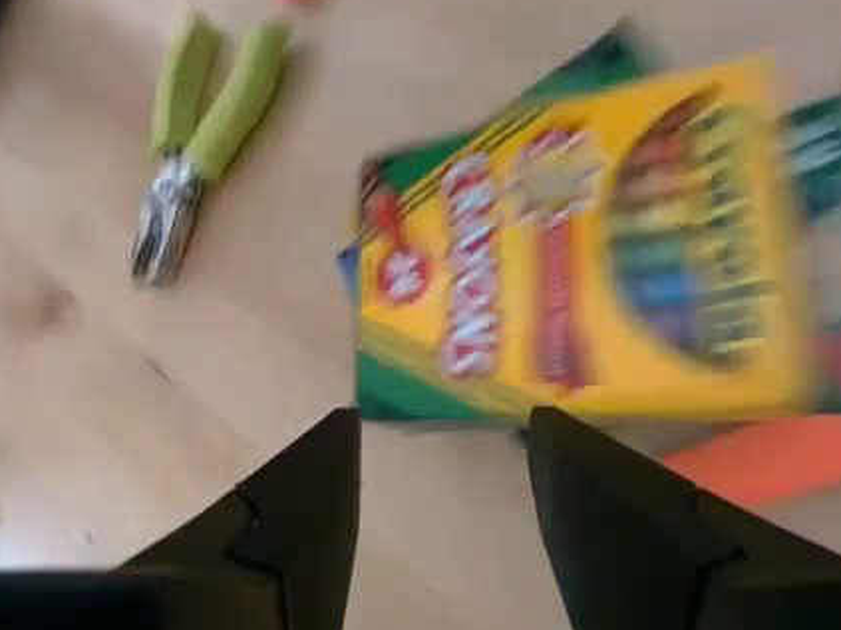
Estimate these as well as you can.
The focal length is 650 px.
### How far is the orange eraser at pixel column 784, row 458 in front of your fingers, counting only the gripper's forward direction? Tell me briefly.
5.4 centimeters.

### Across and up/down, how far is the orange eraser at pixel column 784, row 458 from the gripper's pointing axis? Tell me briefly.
Go 9.6 centimeters to the right and 3.9 centimeters down.

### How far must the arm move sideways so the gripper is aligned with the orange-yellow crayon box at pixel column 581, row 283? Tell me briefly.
3.0 centimeters to the right, roughly.

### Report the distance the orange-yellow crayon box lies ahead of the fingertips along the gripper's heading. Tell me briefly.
3.7 centimeters forward.

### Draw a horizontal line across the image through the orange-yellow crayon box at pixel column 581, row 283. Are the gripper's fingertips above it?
No.

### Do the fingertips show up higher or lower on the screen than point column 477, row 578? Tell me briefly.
The fingertips are higher in the photo.

